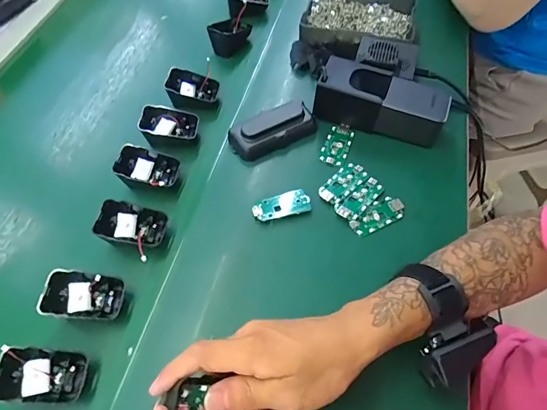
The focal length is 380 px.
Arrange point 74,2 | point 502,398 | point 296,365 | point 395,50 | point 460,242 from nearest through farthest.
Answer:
point 296,365 → point 460,242 → point 502,398 → point 395,50 → point 74,2

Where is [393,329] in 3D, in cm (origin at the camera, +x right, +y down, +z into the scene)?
(9.3, 9.6, 29.2)

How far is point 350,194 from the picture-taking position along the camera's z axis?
0.43 metres

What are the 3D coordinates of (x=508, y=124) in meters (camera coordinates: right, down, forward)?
(0.468, -0.161, 0.746)

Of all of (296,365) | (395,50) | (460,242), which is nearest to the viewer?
(296,365)

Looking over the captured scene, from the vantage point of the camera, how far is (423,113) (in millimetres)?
436

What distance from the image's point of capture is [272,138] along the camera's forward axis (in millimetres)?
461

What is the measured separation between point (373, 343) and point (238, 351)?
0.10 metres

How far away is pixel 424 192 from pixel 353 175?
0.08 meters

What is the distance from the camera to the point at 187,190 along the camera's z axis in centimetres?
46.8

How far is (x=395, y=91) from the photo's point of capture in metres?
0.45

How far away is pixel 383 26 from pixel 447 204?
294 millimetres

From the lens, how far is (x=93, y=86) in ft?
1.89

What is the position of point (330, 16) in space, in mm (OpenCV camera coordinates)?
(88, -290, 584)

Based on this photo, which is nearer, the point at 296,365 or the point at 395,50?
the point at 296,365

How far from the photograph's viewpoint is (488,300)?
322 mm

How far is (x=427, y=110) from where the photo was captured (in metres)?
0.44

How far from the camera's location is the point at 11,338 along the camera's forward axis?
44.8cm

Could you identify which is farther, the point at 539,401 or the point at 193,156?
the point at 193,156

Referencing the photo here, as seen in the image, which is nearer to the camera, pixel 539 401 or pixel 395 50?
pixel 539 401

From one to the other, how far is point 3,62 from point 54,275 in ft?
1.57

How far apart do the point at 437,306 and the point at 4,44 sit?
0.78 metres

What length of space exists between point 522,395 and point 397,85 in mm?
364
